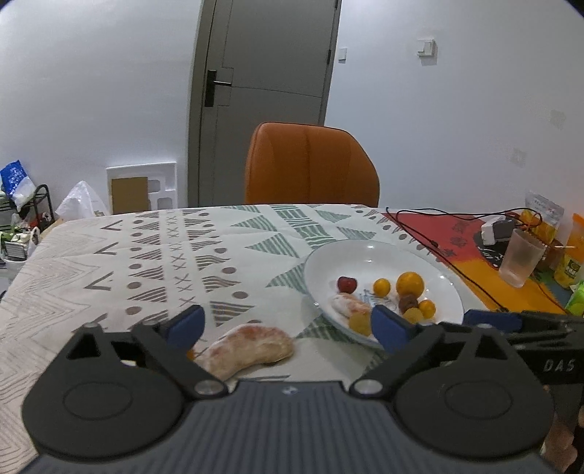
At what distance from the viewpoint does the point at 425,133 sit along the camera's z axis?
981mm

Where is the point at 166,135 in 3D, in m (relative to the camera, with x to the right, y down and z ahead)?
(-0.733, -0.650, 1.417)

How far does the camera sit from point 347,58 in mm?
1365

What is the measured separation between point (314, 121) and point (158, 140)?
101.9cm

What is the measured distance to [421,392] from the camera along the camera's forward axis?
0.051m

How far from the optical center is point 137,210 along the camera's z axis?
149.3cm

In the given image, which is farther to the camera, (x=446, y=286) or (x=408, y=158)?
(x=408, y=158)

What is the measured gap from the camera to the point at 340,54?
1417 mm

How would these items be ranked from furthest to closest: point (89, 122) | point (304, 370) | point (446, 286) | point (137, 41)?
point (89, 122) > point (137, 41) > point (446, 286) > point (304, 370)

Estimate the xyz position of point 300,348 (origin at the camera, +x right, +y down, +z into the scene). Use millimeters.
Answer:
(11, 103, 251)

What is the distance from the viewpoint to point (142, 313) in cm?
25.0

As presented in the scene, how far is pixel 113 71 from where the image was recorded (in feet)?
3.545

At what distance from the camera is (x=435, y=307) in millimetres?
304

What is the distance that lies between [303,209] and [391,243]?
0.639 feet

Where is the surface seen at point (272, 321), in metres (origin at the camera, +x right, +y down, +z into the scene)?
(-0.018, 0.082, 0.277)

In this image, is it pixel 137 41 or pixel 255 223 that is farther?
pixel 137 41

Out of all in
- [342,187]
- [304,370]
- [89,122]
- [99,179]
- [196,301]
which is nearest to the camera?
[304,370]

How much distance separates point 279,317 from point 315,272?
0.074 meters

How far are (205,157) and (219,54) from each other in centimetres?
66.2

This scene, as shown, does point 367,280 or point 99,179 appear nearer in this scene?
point 367,280

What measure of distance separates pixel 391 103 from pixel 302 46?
76.8 centimetres

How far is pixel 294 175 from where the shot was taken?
2.621 ft

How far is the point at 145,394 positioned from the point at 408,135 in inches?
50.52
